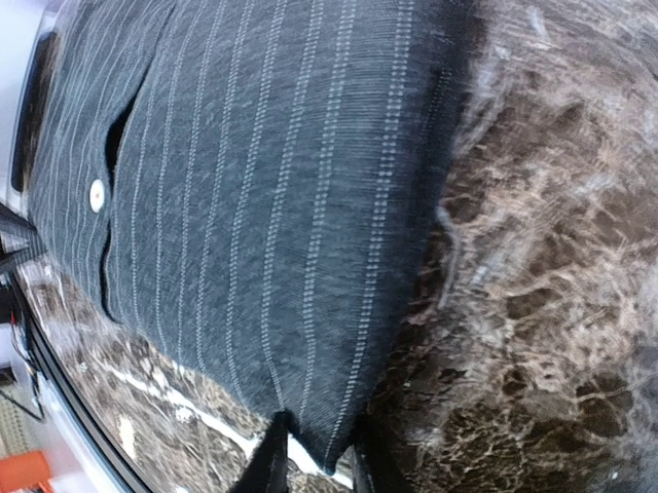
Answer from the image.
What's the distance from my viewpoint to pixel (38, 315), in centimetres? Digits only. 31.1
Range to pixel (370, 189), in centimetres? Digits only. 7.9
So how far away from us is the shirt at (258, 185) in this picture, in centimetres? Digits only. 9.6
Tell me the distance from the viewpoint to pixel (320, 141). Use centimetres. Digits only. 8.5
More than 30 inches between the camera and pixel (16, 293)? no
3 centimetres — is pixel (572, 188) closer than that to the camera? no
